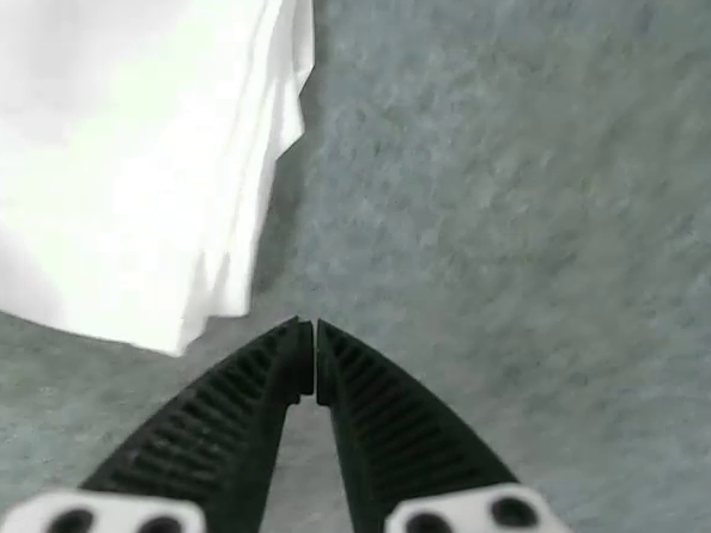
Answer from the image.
Seen from the camera, the surface at (x=363, y=253) lies at a depth of 233 millimeters.
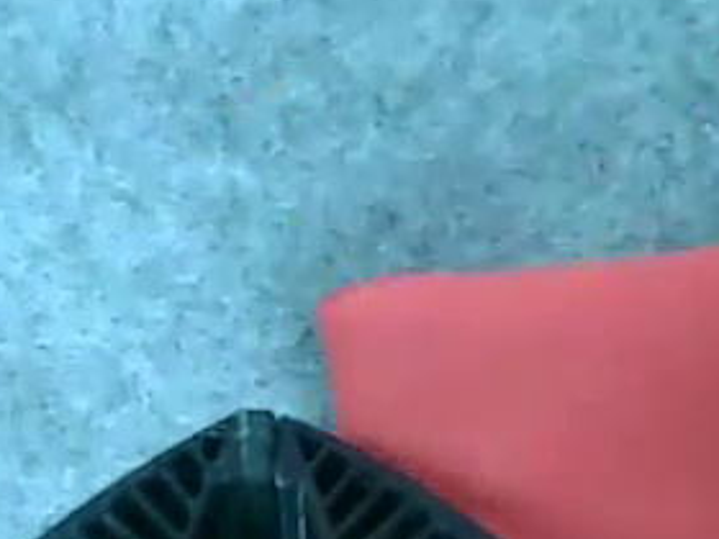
Seen from the camera, the surface at (x=484, y=44) lies at a depth of 125 millimeters.
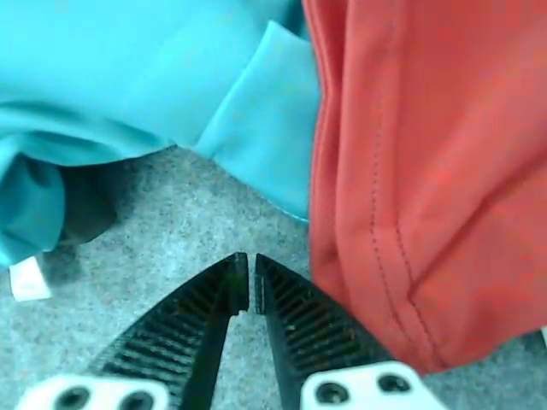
Seen from the camera, the surface at (x=398, y=313) lies at a depth of 112 millimeters.
